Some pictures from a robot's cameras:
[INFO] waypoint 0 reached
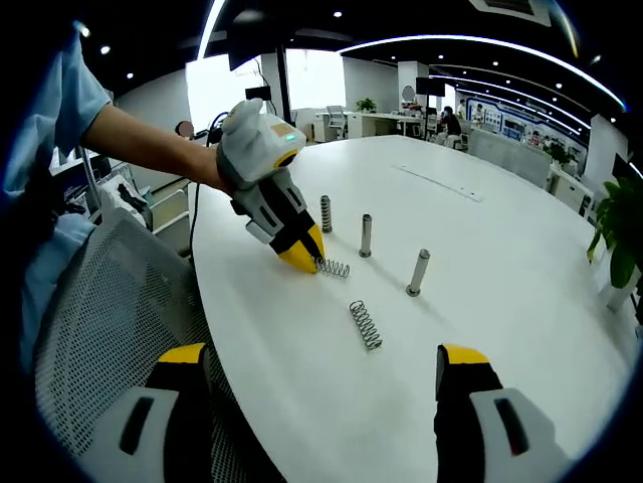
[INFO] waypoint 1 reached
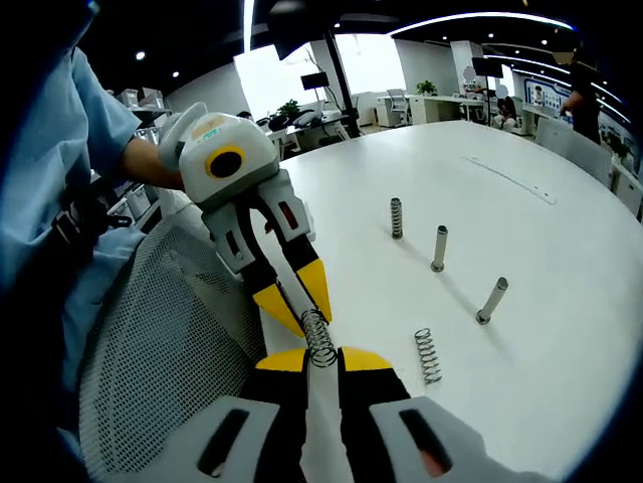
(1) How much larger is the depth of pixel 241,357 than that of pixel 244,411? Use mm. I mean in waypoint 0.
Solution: 43 mm
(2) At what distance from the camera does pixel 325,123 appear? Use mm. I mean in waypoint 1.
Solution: 865 mm
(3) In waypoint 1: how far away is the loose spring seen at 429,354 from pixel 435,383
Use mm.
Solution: 29 mm
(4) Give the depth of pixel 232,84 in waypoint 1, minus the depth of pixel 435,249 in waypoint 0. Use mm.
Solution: 2729 mm
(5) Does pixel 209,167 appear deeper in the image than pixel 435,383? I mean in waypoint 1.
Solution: no
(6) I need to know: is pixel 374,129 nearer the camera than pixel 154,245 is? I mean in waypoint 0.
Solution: no
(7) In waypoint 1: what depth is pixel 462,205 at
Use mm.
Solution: 305 mm
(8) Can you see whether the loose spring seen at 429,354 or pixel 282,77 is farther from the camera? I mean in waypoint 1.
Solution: pixel 282,77
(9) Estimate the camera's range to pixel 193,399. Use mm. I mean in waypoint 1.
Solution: 130 mm
